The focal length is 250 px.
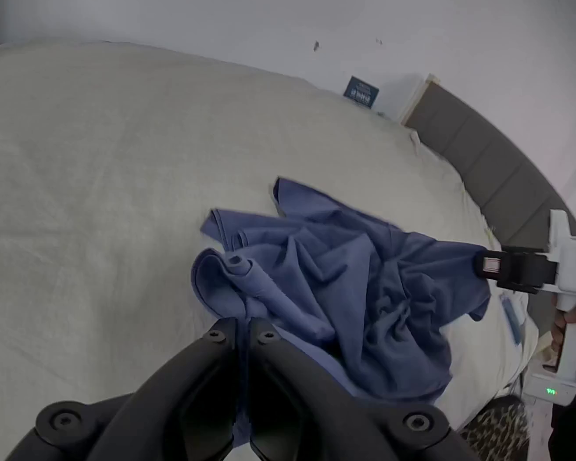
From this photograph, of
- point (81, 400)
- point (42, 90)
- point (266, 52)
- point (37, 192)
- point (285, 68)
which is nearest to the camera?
point (81, 400)

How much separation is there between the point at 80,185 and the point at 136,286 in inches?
5.95

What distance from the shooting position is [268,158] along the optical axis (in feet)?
1.36

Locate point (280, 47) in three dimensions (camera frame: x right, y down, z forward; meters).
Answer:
(0.000, -0.769, 0.868)

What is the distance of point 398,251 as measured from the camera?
13.00 inches

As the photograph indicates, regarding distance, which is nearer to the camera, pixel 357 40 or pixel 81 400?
pixel 81 400

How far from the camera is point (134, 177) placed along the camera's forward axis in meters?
0.27

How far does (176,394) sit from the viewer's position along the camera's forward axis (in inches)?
2.23

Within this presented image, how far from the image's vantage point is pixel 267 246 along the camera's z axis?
26.9 centimetres

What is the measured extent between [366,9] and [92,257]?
1270 millimetres

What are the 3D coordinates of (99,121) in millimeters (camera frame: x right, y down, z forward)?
(-297, -174, 293)

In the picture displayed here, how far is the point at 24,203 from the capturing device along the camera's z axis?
170 millimetres

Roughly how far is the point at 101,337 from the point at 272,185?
0.985ft

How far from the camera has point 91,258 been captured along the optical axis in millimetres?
188

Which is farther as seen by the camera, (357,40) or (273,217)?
(357,40)

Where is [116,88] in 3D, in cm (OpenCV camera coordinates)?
(-34.6, -29.7, 37.1)

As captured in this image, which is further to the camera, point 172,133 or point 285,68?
point 285,68

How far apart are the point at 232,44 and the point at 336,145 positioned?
0.69m

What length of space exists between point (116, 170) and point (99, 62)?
0.50m

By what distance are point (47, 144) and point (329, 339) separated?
44.5 cm

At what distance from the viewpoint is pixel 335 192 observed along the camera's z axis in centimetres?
43.7

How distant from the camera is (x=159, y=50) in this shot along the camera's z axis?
66.5 cm

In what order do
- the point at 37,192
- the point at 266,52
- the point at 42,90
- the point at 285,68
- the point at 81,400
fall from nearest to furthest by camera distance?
the point at 81,400 → the point at 37,192 → the point at 42,90 → the point at 266,52 → the point at 285,68
